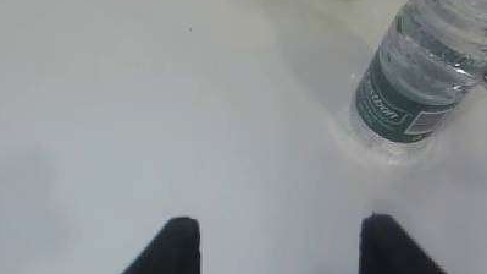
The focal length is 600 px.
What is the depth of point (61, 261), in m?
0.35
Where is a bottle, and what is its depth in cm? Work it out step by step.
Pixel: (442, 40)
Opposite edges: (402, 9), (483, 72)
Size in pixels = sqrt((483 - 402)^2 + (72 - 9)^2) = 103 px
Actual size: about 5.5 cm
Distance from the camera = focal length * actual size / size in pixels = 600 * 5.5 / 103 = 32.0 cm
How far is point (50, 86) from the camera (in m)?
0.41
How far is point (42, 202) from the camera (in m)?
0.37
